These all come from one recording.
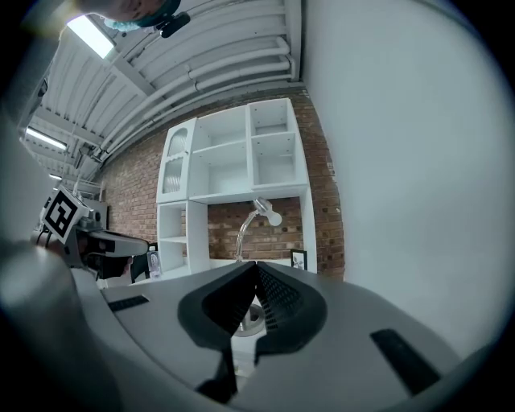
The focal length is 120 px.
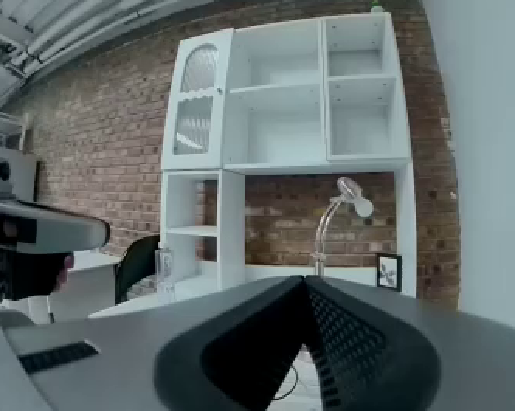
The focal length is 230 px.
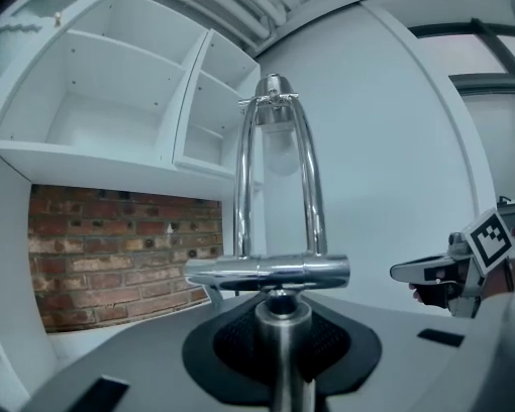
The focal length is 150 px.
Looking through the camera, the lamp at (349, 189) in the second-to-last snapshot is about 57.2 centimeters away.
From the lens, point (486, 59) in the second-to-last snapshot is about 46.8 centimeters away.
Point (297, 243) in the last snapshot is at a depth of 76.0 centimeters.
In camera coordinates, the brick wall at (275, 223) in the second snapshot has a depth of 115.9 centimeters.
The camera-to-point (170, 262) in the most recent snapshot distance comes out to 53.9 centimeters.
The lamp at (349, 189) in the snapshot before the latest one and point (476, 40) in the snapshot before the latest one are 79.0 centimeters apart.
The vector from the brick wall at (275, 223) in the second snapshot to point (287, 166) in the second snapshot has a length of 40.0 centimeters.
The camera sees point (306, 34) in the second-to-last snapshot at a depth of 87.3 centimeters.
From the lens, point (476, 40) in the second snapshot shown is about 48.8 centimeters away.
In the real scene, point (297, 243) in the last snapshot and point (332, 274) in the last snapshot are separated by 73.2 centimeters, point to point.
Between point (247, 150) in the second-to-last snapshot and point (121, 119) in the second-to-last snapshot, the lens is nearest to point (247, 150) in the second-to-last snapshot.
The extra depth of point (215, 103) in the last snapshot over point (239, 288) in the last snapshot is 42.5 centimeters.
